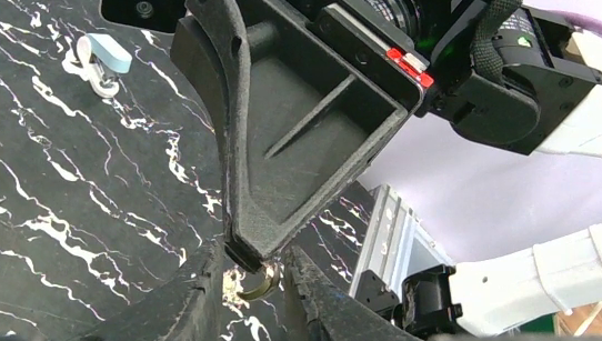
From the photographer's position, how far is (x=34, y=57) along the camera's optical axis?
18.13 inches

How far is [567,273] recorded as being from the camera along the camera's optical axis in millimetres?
435

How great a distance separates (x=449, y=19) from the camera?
0.267 m

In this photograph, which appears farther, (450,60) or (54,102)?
(54,102)

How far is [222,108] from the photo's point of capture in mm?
181

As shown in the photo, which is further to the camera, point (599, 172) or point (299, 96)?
point (599, 172)

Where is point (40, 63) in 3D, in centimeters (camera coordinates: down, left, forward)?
(-10.7, 26.0, 46.2)

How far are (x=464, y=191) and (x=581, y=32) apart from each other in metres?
0.501

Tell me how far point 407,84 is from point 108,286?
12.88 inches

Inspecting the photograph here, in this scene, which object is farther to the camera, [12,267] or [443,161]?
[443,161]

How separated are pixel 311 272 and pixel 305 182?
4.8 cm

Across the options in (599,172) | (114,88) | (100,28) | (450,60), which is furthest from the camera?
(599,172)

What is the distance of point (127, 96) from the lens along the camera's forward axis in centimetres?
52.0

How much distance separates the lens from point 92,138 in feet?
1.514

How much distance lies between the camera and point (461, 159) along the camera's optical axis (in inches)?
29.47

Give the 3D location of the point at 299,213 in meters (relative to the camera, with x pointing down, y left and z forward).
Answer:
(0.013, 0.001, 0.147)

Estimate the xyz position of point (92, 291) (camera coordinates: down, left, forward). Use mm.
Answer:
(102, 175, 386)

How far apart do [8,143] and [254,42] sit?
0.324 metres

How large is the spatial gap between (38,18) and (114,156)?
0.172 metres

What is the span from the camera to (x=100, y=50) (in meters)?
0.477

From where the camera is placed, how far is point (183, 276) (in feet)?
0.356

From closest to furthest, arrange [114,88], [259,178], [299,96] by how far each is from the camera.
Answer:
[259,178], [299,96], [114,88]

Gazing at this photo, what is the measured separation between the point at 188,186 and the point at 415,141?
14.99 inches
